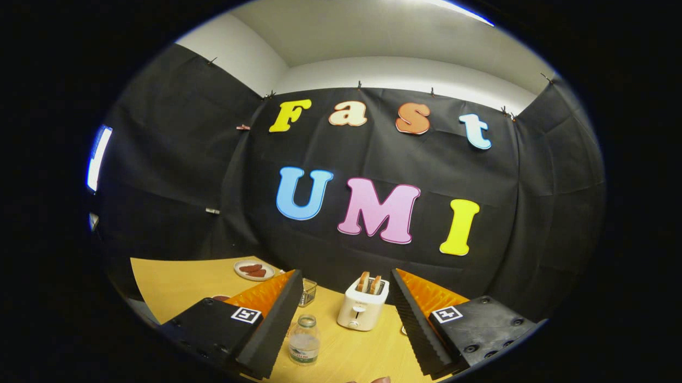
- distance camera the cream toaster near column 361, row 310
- 14.7 inches or so.
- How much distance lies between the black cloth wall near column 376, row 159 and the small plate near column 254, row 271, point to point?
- Roughly 33.5 inches.
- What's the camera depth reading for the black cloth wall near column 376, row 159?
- Somewhere near 33.0 inches.
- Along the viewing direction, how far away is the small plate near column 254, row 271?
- 27.2 inches, roughly.
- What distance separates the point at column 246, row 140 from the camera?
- It's 46.5 inches away.
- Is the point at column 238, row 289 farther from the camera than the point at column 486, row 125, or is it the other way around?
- The point at column 486, row 125 is deeper.
